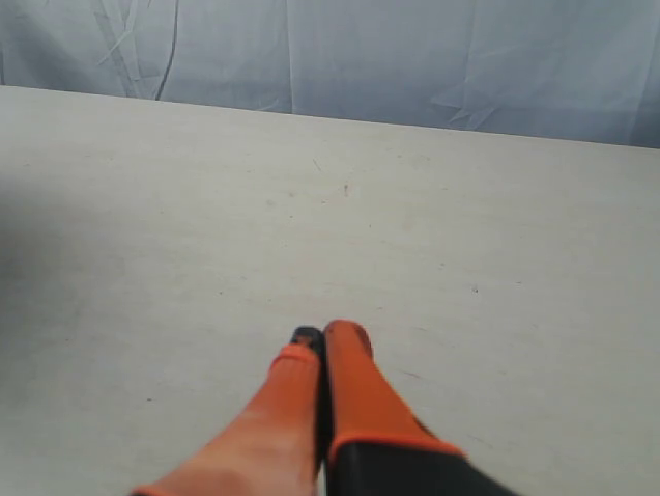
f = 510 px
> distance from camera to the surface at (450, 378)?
348 millimeters
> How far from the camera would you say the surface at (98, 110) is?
695 millimeters
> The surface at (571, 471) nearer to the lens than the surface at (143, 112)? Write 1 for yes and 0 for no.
1
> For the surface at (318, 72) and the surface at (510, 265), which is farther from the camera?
The surface at (318, 72)
